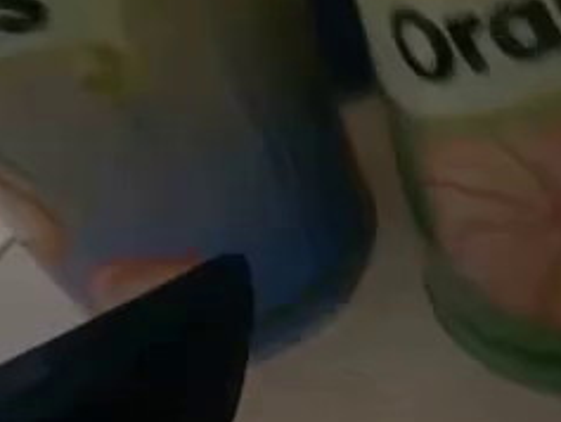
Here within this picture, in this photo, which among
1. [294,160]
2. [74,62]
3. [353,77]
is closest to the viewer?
[74,62]

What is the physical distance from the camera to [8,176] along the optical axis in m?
0.12

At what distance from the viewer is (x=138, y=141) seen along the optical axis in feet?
0.39

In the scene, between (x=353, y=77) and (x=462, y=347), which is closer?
(x=462, y=347)

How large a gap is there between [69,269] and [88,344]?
0.200 ft

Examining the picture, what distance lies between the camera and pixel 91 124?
0.12 meters

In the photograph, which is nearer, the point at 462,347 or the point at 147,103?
the point at 147,103

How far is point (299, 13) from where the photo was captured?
0.13 m

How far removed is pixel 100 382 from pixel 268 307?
3.00 inches

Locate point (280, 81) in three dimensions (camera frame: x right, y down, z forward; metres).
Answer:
(0.000, -0.021, 0.127)

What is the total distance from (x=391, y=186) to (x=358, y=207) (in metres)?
0.02

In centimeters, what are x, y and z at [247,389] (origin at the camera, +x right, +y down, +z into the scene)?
(-0.6, 3.5, 15.6)

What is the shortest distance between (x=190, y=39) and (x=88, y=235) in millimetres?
39

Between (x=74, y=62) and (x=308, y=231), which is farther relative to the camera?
(x=308, y=231)

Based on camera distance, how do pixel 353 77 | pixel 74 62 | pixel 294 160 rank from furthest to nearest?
pixel 353 77
pixel 294 160
pixel 74 62

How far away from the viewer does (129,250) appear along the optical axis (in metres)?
0.13

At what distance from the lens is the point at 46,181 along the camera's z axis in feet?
0.41

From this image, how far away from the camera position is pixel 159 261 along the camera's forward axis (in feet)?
0.45

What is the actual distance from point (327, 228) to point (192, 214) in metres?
0.03

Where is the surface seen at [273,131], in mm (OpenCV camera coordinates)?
(-1, -13, 129)

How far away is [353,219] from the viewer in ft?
0.52

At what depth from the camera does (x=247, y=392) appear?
0.16 metres

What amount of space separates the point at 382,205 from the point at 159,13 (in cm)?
8.5
